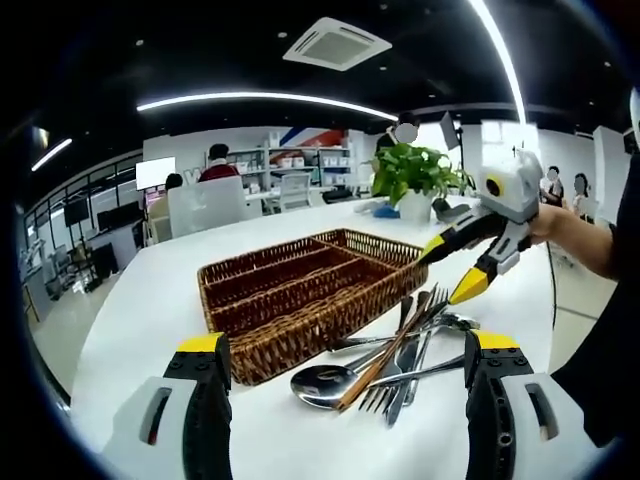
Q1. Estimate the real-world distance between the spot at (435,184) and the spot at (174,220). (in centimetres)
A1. 120.1

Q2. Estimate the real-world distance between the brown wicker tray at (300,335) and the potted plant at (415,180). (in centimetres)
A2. 65.2

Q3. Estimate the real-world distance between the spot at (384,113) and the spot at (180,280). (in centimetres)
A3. 468.6

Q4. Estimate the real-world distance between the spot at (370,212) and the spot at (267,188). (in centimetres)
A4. 323.4

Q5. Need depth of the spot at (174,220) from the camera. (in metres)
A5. 0.851

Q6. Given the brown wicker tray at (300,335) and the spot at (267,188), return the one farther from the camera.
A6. spot at (267,188)

